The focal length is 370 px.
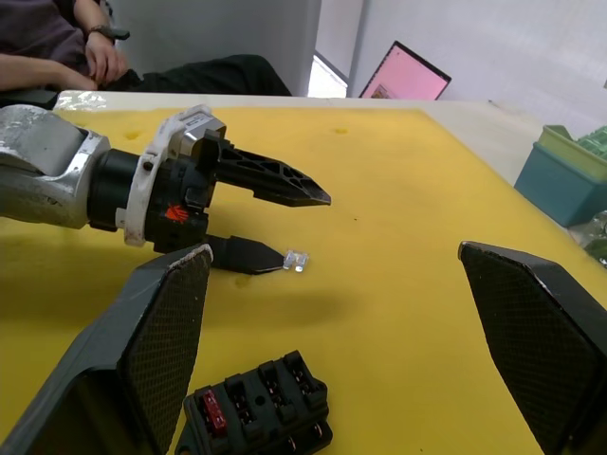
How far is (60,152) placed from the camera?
0.688 ft

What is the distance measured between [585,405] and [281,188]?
199 mm

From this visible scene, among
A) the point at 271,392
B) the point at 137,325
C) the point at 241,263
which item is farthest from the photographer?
the point at 241,263

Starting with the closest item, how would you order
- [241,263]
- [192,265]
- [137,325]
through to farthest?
[137,325] < [192,265] < [241,263]

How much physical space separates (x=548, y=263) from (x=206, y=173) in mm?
194

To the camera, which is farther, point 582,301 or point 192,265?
point 192,265

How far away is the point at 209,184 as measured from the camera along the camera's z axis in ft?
0.76

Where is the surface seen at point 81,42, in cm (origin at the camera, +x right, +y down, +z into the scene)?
(-56.1, -45.9, 91.7)

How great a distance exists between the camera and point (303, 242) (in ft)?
1.02

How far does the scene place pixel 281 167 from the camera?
0.24 meters

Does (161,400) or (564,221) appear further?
(564,221)

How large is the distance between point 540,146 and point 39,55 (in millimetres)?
1078

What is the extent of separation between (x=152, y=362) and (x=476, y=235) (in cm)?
36.0

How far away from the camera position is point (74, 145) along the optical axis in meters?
0.22

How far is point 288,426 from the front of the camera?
172 millimetres

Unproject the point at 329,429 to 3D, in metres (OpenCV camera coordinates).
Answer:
(0.013, 0.107, 0.191)

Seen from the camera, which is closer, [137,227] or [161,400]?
[161,400]

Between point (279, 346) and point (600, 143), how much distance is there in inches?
20.73

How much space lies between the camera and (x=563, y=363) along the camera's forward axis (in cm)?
6.5

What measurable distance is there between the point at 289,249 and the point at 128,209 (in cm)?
13.0

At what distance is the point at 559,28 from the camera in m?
0.83

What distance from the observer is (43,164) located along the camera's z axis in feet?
0.66

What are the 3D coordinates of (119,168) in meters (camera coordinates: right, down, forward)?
(-0.111, -0.034, 0.220)
